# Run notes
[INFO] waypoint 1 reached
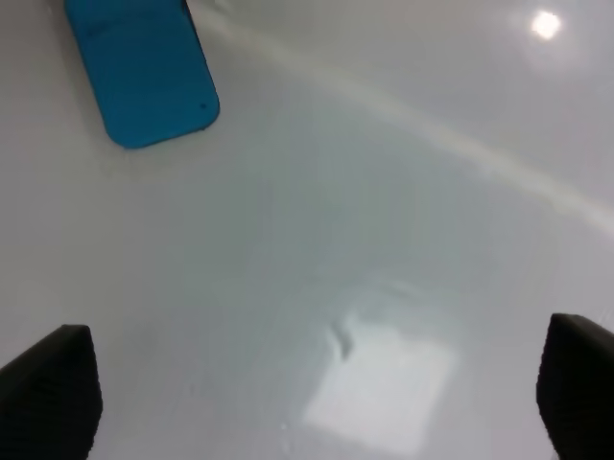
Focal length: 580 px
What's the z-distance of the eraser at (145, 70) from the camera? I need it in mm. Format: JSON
{"value_mm": 274}
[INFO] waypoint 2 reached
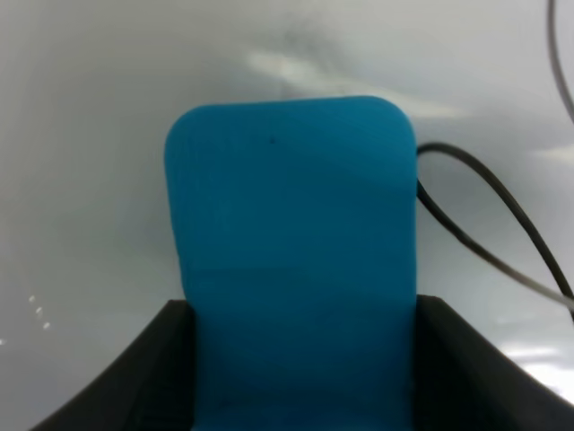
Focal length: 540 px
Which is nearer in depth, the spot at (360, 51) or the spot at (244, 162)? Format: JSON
{"value": "spot at (244, 162)"}
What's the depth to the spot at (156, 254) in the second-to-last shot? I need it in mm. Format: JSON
{"value_mm": 302}
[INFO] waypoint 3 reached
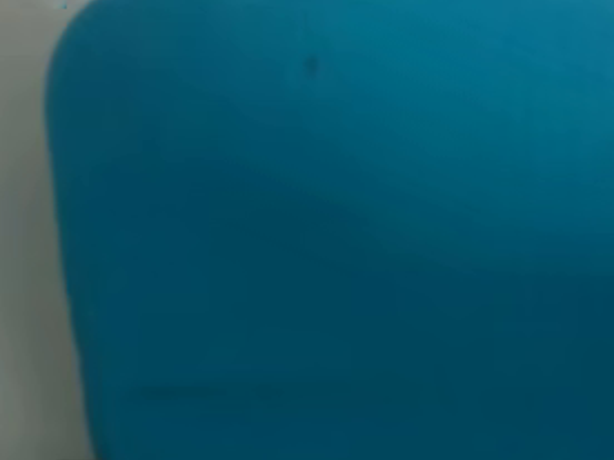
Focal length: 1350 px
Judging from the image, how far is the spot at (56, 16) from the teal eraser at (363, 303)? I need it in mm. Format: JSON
{"value_mm": 48}
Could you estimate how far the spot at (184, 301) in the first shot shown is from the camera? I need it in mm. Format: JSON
{"value_mm": 306}
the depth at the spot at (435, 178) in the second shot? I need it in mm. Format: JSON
{"value_mm": 166}
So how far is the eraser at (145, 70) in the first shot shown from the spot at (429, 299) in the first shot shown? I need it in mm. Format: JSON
{"value_mm": 187}
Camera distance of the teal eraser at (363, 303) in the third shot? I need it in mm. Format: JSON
{"value_mm": 108}
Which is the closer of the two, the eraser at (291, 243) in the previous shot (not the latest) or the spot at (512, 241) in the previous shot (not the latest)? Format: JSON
{"value": "eraser at (291, 243) in the previous shot (not the latest)"}
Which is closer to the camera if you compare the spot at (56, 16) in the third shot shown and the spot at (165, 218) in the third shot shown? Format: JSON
{"value": "spot at (165, 218) in the third shot shown"}
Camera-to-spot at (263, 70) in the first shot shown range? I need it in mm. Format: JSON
{"value_mm": 303}
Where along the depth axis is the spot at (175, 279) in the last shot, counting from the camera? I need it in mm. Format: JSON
{"value_mm": 108}
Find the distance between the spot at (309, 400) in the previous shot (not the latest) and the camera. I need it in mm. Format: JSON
{"value_mm": 113}
